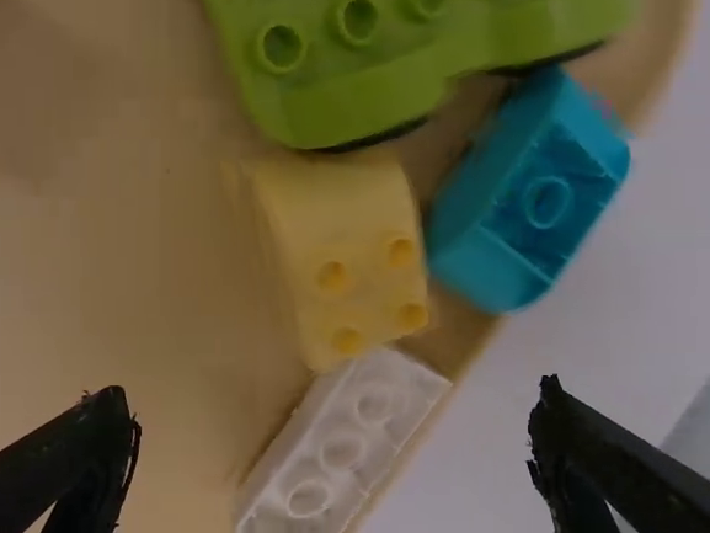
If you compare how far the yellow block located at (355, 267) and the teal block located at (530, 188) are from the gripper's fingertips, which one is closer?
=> the yellow block
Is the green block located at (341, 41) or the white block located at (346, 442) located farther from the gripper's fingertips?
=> the green block
